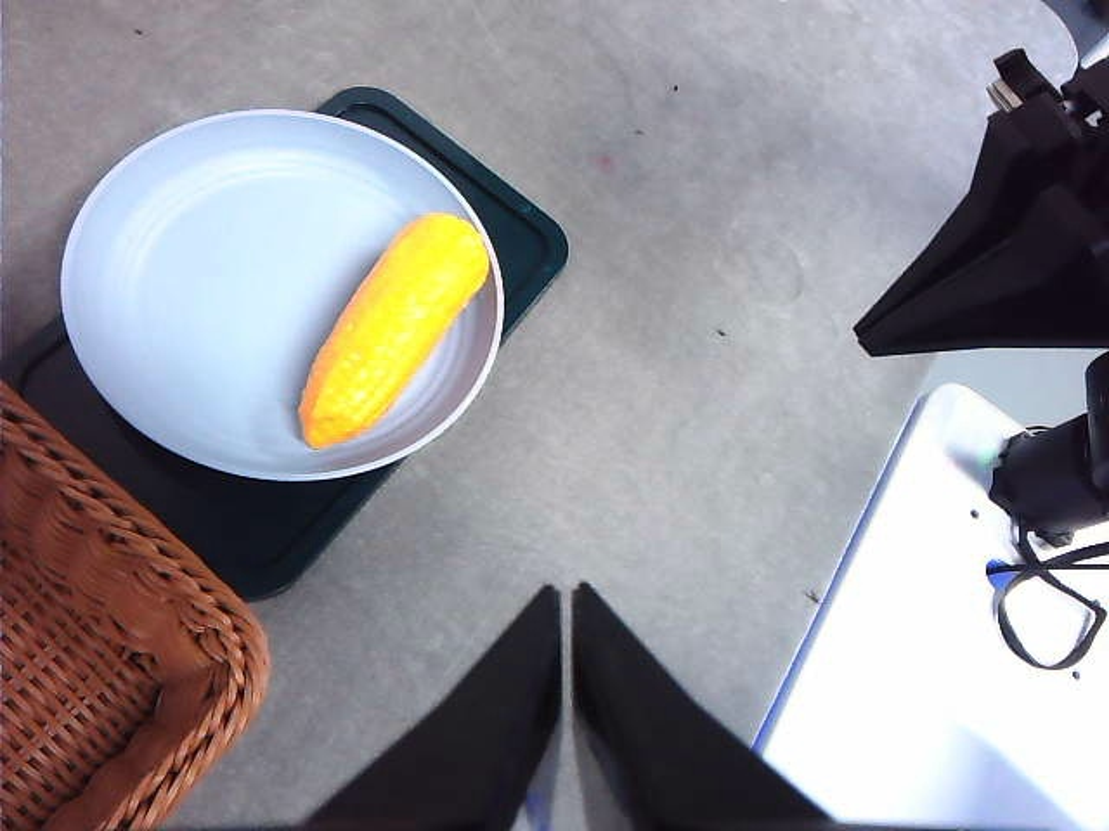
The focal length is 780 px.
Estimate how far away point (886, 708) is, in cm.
42.0
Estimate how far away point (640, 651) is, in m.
0.098
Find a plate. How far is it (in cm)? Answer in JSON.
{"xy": [191, 260], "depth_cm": 40.0}
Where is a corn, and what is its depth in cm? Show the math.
Position in the image: (390, 328)
Opposite edges: (306, 442), (468, 221)
Apparent size = √((468 - 306)² + (442 - 221)²) = 274 px
True size ≈ 14.0 cm
Depth = focal length × true size / apparent size = 780 × 14.0 / 274 = 39.9 cm
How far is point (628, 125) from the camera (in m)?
0.524
